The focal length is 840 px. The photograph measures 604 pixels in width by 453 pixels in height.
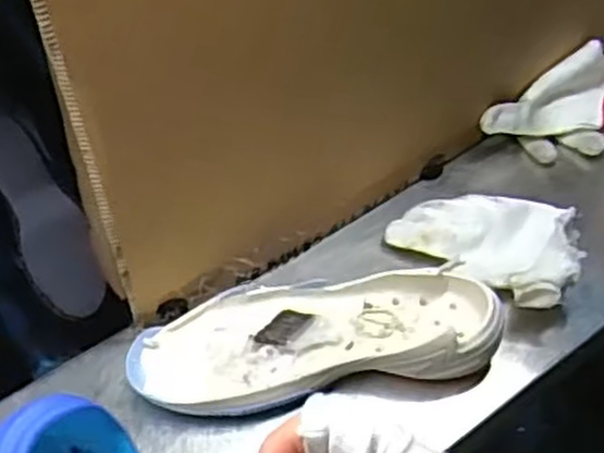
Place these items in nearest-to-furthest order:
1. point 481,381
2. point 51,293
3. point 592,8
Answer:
point 481,381
point 51,293
point 592,8

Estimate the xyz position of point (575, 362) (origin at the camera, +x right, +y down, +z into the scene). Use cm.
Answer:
(37.2, 18.5, 114.6)

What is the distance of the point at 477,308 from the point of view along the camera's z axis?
0.669 metres

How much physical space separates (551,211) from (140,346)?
0.381m

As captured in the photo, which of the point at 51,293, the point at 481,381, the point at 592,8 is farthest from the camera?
the point at 592,8

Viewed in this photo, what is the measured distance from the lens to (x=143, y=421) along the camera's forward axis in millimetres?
635

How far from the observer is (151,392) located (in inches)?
25.04

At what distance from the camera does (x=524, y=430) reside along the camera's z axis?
4.048 feet

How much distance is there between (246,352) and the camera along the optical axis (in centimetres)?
65.3

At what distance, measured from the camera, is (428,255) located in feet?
2.404

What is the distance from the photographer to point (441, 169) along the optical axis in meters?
0.816

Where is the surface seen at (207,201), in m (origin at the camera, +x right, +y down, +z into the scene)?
(-0.080, -0.021, 0.703)

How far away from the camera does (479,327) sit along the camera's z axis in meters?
0.658

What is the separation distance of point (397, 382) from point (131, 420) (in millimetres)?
210

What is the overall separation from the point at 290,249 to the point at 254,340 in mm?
104

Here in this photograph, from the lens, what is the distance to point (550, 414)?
3.901ft

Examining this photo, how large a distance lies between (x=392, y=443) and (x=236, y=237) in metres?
0.426

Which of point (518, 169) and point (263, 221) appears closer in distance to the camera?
point (263, 221)

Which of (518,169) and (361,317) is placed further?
(518,169)

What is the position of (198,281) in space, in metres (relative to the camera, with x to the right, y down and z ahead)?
(-0.085, 0.045, 0.684)

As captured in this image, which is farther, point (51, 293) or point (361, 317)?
point (51, 293)

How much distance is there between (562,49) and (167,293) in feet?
1.556

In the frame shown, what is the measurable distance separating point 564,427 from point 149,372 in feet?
2.355
